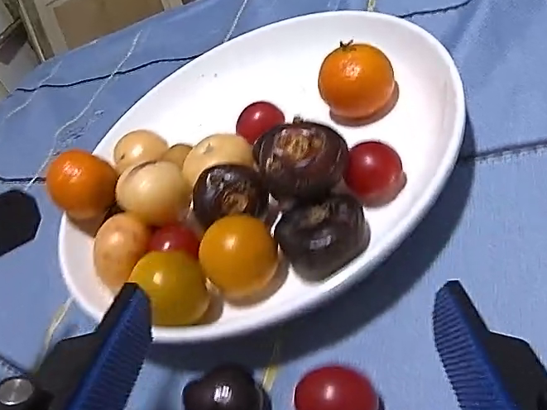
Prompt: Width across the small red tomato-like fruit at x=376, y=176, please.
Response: 3.1 cm

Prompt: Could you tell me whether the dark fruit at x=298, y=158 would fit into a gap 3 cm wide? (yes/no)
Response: no

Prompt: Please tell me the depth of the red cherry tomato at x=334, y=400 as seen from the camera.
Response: 16.8 cm

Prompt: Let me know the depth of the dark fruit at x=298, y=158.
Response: 23.2 cm

